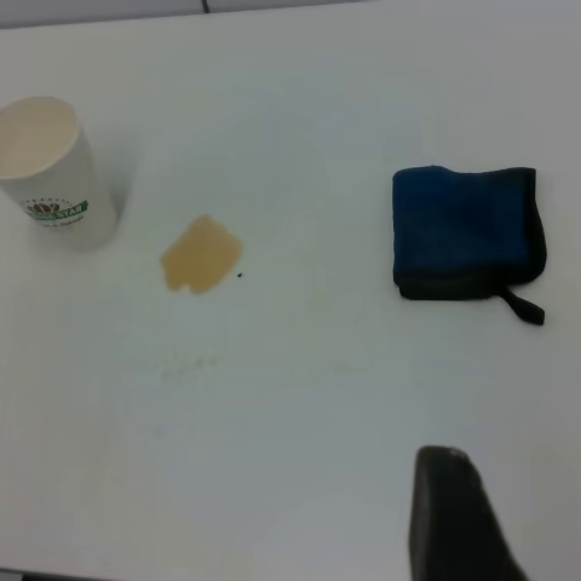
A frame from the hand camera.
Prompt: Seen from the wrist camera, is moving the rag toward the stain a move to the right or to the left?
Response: left

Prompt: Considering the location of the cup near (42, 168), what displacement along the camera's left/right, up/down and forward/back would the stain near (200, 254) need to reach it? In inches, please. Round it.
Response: left 4, then up 2, then back 3

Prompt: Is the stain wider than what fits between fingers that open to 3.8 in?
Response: No

